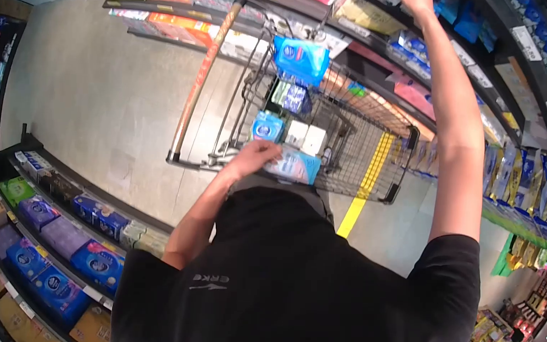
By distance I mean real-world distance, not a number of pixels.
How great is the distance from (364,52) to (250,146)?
0.714 m

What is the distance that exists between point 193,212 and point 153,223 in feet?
4.048

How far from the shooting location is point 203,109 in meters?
1.299

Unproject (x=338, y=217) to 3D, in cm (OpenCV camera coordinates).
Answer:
(45.2, 32.4, 147.8)

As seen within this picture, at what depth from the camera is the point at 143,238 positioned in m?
1.188

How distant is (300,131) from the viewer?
0.655 m

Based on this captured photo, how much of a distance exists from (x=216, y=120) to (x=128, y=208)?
3.159 ft

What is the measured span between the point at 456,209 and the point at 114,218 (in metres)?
1.659

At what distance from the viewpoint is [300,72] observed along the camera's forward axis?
0.576 meters

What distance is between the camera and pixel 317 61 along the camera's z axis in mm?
535

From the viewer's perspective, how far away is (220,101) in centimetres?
127.9

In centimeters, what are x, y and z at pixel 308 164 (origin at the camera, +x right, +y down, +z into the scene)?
(10.2, -1.8, 63.9)

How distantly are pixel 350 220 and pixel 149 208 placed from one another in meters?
1.493

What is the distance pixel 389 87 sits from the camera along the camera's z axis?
2.793 ft

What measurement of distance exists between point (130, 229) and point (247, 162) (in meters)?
1.219

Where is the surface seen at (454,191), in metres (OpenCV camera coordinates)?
(0.210, 0.024, 0.191)

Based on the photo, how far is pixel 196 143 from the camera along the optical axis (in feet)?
4.345

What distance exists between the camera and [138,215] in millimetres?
1390
